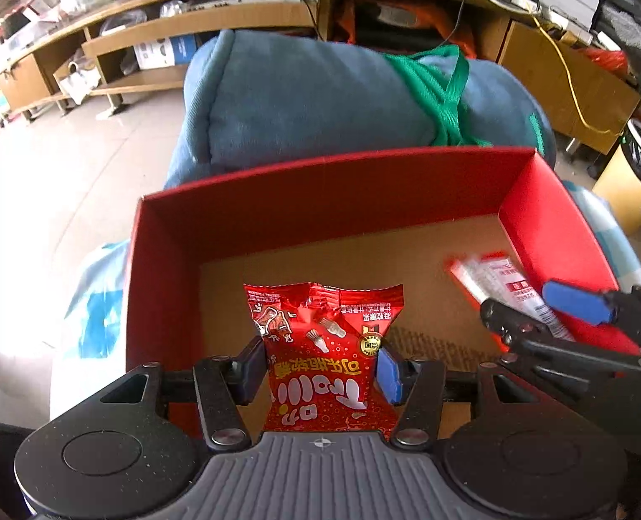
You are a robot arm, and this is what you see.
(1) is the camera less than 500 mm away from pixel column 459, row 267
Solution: yes
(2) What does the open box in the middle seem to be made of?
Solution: Cardboard
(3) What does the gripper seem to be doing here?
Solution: It seems to be picking up or putting down a small snack packet at an open box.
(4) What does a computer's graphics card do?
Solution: It processes and produces the images shown on the screen.
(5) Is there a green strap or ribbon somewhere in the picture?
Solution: Yes, there is a green one on the blue bundle at the back.
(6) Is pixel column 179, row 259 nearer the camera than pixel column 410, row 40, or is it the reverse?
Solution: pixel column 179, row 259
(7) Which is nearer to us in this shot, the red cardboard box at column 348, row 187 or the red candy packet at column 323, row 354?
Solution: red candy packet
